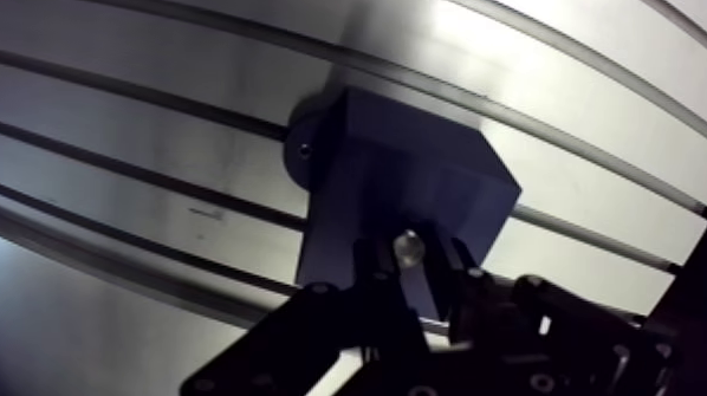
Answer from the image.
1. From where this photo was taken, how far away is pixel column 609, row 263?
10.8 inches
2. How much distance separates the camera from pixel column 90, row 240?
10.8 inches
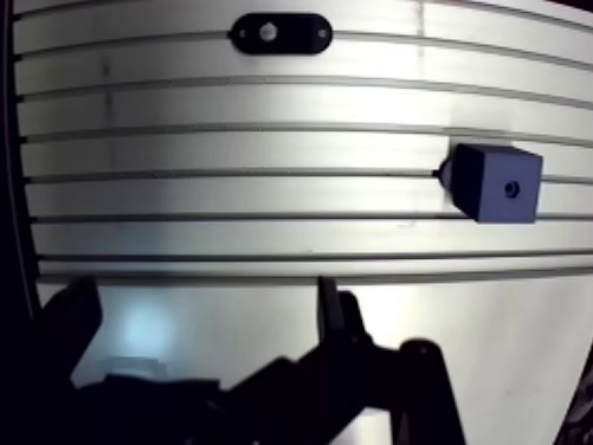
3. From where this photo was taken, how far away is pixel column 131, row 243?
20.0 inches
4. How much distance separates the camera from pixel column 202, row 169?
19.3 inches
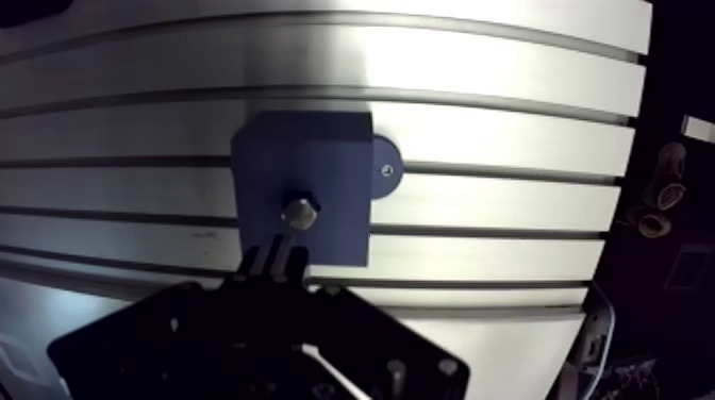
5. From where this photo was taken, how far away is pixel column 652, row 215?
48.1 inches
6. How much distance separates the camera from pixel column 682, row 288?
58.4 inches
